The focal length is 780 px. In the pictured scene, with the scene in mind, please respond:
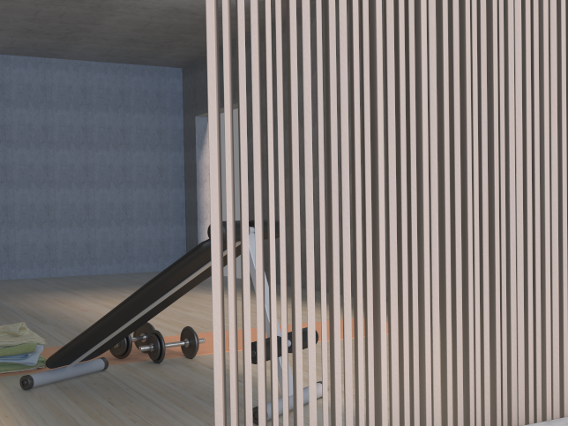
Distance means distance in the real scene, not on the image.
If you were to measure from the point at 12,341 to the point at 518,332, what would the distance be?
9.25ft

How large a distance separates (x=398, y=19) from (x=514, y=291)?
694mm

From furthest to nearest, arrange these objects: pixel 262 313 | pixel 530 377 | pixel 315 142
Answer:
pixel 315 142, pixel 530 377, pixel 262 313

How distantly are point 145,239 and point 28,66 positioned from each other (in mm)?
2632

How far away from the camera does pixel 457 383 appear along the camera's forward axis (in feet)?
5.85

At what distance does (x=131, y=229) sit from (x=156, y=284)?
741cm

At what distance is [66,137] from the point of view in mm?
10057

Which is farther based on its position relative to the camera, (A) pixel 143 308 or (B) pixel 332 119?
(A) pixel 143 308

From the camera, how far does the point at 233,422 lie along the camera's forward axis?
4.98ft

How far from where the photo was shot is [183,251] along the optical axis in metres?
10.8

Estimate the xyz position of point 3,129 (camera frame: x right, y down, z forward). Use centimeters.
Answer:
(-345, -103, 971)

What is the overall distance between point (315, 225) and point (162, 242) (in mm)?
3607

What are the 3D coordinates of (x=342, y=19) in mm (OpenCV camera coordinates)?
(122, -402, 1640)

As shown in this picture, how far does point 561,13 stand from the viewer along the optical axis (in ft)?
6.36

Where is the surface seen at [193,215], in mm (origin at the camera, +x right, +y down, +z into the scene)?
(-1212, 37, 10516)

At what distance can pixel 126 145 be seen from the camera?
10421 millimetres

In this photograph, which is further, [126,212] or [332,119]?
[126,212]

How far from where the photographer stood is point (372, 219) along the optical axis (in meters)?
1.73

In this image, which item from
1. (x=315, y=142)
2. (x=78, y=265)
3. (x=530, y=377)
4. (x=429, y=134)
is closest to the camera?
(x=429, y=134)

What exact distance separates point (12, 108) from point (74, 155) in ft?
3.06

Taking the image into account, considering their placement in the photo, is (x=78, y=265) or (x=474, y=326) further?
(x=78, y=265)

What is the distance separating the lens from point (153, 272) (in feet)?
34.4

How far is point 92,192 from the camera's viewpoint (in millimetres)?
10206
